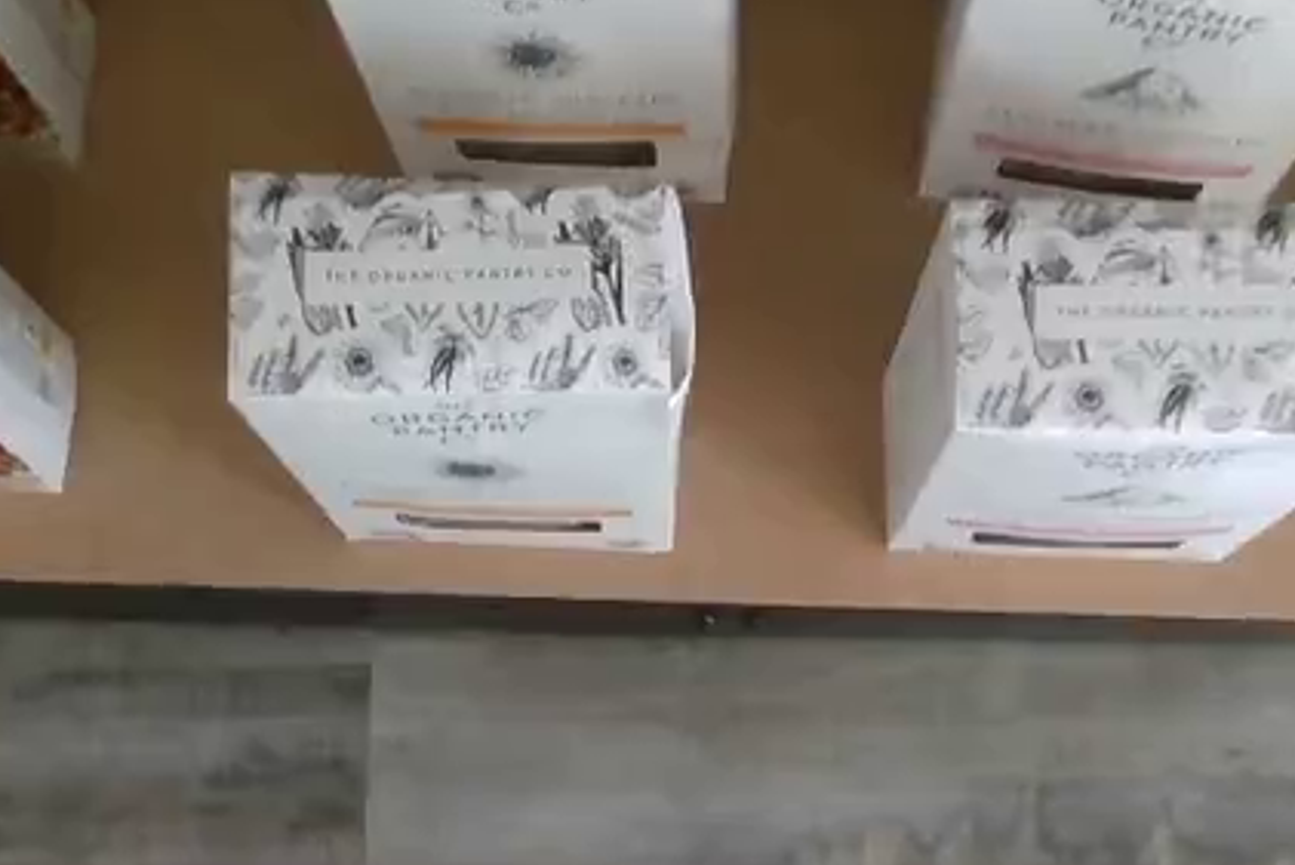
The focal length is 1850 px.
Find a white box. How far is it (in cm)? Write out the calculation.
Location: (459, 361)
Edge pixels: (232, 354), (690, 371)
Apparent size = √((690 − 232)² + (371 − 354)²) = 458 px
Actual size ≈ 12.2 cm
Distance = focal length × actual size ÷ apparent size = 1850 × 12.2 ÷ 458 = 49.3 cm
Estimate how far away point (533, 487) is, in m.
0.578
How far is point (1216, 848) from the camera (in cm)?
72.0
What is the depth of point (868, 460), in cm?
67.5
